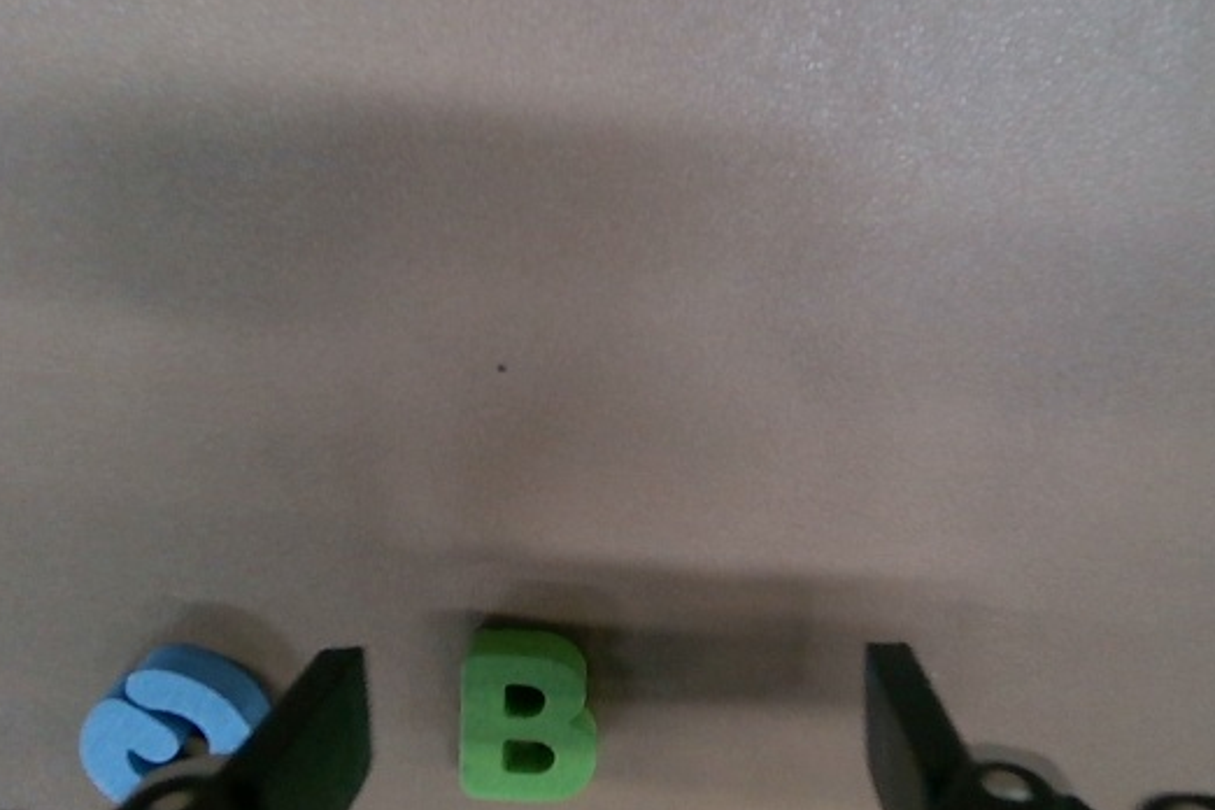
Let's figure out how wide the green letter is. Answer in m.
0.023

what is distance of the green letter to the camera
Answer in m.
0.162

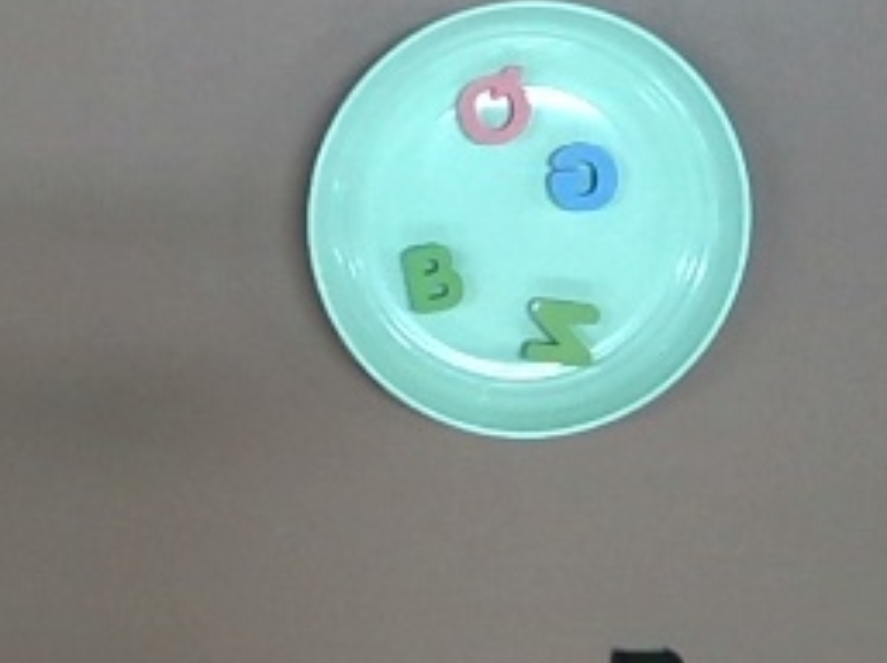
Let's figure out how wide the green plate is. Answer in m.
0.199

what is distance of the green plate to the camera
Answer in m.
0.619

